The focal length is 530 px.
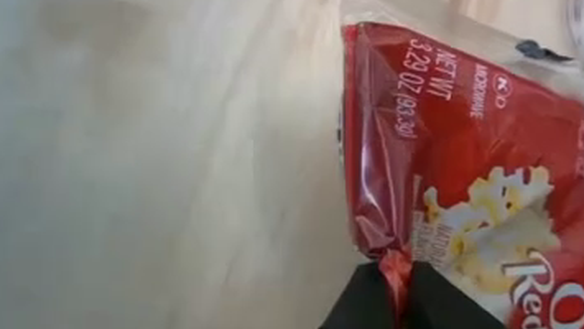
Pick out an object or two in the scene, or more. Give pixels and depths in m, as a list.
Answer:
- red popcorn bag (510, 226): 0.111 m

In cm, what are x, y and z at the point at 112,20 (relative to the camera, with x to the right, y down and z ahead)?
(-4.6, -3.7, 14.5)

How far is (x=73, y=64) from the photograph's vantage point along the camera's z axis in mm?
142

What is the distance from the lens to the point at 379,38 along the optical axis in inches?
4.17

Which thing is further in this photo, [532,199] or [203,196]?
[203,196]

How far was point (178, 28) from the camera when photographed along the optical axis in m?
0.147

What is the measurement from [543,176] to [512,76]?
0.91 inches

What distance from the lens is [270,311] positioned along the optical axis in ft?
0.460

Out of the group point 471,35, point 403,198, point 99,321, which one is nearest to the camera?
point 403,198

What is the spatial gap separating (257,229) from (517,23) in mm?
104

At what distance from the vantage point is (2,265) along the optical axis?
132mm

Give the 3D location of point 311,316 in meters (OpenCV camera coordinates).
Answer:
(0.006, 0.041, 0.142)

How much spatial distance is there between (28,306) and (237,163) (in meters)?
0.060

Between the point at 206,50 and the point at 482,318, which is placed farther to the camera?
the point at 206,50

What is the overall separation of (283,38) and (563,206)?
3.38 inches

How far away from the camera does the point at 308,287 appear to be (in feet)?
0.468

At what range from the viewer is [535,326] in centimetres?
11.3

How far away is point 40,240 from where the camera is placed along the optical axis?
134mm
